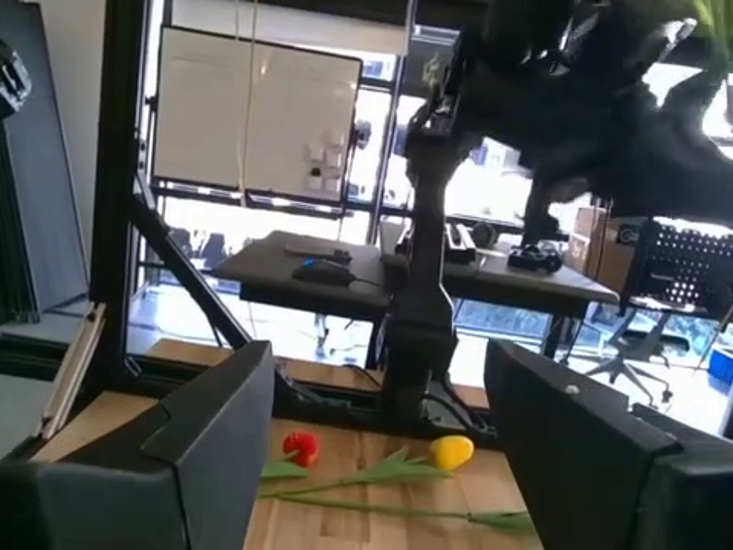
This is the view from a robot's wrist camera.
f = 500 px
required lateral move for the red flower @ (301,443):
left
forward distance from fingertips along the gripper's axis to the red flower @ (301,443) (millimeters):
314
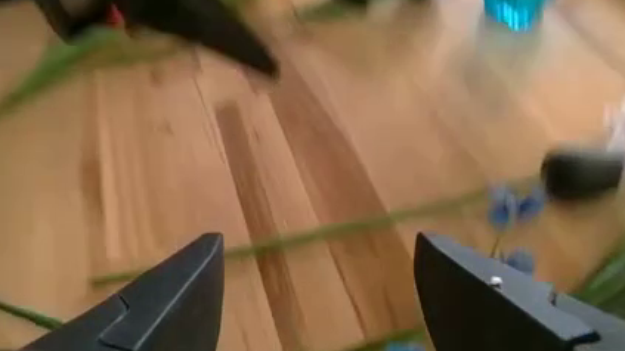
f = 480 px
required lateral move for the dark tulip @ (582,170):
right
forward distance from fingertips along the gripper's axis to the dark tulip @ (582,170) (millimeters):
171
